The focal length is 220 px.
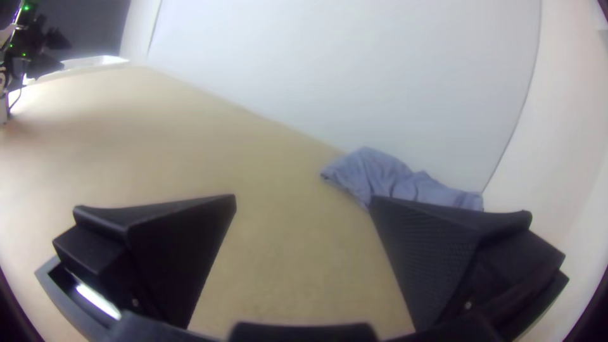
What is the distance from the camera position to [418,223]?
6.5 centimetres

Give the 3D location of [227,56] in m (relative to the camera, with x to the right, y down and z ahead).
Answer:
(-0.325, -0.374, 0.819)

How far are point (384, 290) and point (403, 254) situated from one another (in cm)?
19.6

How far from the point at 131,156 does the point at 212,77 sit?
0.707 metres

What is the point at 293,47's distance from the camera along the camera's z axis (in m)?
0.719

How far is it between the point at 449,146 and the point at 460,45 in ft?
1.159

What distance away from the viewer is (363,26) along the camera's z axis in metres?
0.624

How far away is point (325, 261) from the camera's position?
0.754ft

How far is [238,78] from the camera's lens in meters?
0.826

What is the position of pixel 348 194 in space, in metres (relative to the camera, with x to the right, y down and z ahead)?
(0.080, 0.090, 0.383)

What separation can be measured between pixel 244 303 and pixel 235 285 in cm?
2.0

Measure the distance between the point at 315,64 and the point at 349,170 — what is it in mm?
451

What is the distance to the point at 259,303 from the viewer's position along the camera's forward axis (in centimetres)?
15.7

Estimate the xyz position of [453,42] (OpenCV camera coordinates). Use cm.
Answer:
(49.2, -33.8, 53.5)

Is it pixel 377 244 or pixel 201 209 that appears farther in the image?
pixel 377 244

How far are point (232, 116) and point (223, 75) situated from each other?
411mm

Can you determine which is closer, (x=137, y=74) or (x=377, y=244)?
(x=377, y=244)

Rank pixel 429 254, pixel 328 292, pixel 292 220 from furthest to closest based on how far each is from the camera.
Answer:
pixel 292 220
pixel 328 292
pixel 429 254

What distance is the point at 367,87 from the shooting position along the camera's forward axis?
678 mm

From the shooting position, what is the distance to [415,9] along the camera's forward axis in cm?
54.6

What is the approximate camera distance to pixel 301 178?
1.270 ft

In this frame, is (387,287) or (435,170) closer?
(387,287)

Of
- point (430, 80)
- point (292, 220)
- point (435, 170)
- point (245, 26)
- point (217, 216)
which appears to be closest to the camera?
point (217, 216)
